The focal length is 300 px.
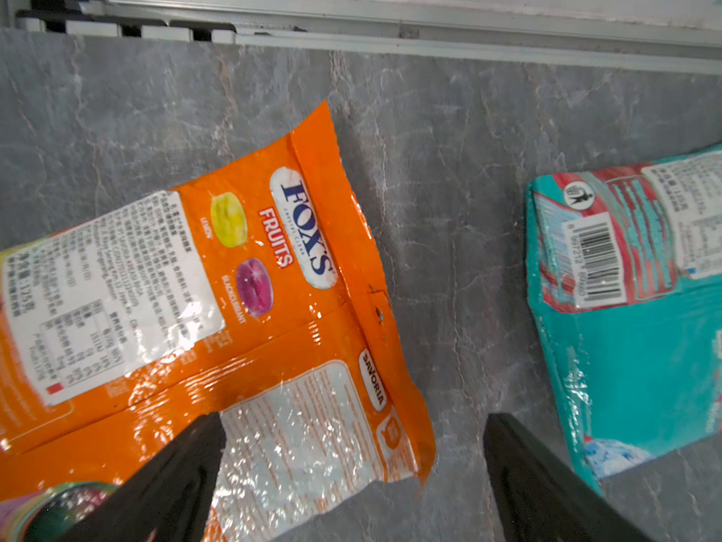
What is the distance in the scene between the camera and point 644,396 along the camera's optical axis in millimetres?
138

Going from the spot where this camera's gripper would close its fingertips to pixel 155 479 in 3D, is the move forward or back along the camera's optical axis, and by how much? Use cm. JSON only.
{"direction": "back", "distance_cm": 3.0}

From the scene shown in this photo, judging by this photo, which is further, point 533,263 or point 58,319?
point 533,263

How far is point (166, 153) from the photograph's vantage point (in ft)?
0.378

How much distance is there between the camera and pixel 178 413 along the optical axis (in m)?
0.098

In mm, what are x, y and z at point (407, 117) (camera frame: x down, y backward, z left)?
(-64, -133, -20)

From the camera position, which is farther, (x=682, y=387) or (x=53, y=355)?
(x=682, y=387)

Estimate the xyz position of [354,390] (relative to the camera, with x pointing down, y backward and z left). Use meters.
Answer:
(0.040, -0.111, 0.002)

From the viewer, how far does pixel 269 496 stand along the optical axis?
0.107 m

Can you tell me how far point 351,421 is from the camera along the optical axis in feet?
0.364

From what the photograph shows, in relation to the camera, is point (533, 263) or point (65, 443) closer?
point (65, 443)

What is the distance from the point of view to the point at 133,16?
0.378 feet

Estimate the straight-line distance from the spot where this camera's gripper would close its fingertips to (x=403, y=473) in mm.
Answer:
37

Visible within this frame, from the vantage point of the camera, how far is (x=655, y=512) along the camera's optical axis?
0.569 ft

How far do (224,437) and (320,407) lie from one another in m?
0.033

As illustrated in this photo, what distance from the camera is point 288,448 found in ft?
0.352

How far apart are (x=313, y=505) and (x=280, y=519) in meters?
0.012

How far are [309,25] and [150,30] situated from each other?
6.4cm

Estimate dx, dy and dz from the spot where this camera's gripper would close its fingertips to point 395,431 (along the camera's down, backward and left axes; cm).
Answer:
(0.8, -1.9, -1.7)

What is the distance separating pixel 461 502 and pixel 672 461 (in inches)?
4.79

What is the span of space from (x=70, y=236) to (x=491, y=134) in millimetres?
168

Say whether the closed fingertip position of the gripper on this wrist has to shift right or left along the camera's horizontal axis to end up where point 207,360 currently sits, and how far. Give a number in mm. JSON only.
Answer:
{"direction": "left", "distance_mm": 47}

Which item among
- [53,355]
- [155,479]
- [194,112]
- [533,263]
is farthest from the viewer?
[533,263]

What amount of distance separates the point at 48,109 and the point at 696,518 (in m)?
0.361

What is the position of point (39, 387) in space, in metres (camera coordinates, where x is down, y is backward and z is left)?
(0.032, -0.087, 0.096)

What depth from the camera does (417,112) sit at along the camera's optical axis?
0.439 ft

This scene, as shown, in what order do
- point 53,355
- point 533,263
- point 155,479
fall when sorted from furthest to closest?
point 533,263
point 53,355
point 155,479
